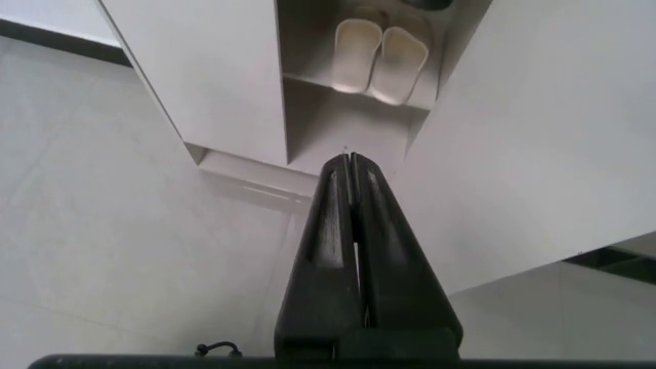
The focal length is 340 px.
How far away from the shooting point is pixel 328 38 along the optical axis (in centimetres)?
64.3

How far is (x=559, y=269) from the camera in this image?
904 millimetres

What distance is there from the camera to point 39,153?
94.0 centimetres

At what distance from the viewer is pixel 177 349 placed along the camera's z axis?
79.8 cm

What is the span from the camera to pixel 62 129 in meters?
0.97

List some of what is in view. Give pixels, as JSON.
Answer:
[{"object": "floor", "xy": [103, 205]}]

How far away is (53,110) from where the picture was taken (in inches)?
39.30

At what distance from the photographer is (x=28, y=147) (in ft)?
3.12
